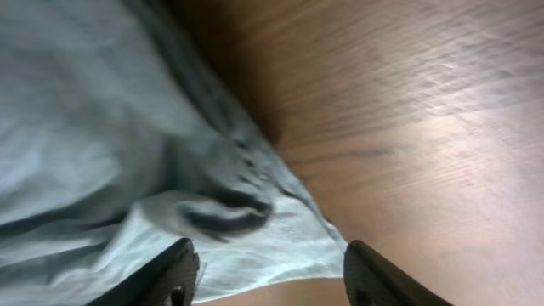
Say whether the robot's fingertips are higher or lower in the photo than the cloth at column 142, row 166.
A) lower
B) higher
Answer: A
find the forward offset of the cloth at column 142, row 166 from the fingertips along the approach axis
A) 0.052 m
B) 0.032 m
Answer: B
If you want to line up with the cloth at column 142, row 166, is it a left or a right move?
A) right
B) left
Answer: B
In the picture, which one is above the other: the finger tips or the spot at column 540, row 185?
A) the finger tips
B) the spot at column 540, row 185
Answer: B
